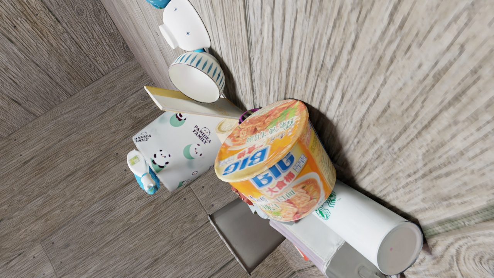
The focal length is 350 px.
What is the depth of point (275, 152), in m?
0.441
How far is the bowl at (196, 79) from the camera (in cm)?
72.6
